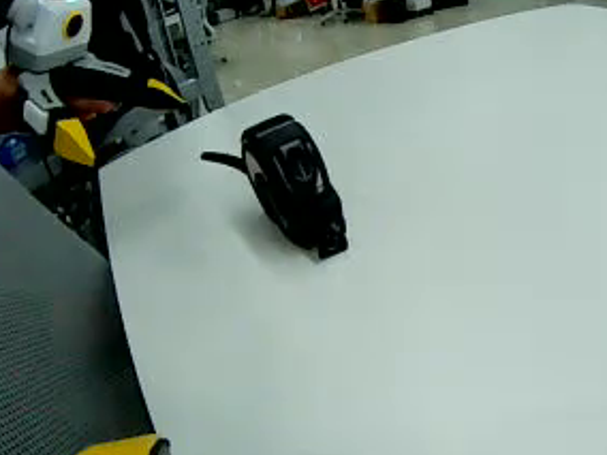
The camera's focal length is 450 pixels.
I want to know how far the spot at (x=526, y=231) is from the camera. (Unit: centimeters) 29
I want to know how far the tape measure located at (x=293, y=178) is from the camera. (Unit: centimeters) 31
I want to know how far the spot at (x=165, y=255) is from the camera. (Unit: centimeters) 39
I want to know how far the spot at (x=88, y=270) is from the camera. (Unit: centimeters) 38
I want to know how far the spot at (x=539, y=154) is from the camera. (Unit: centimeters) 37
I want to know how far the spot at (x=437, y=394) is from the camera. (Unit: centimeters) 21
